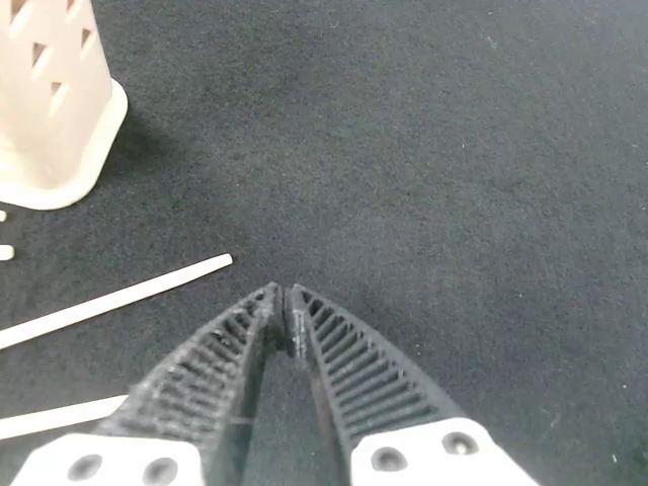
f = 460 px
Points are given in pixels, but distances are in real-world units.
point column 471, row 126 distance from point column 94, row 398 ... 208 millimeters
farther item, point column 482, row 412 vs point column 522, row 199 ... point column 522, row 199
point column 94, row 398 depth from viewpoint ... 158 millimeters
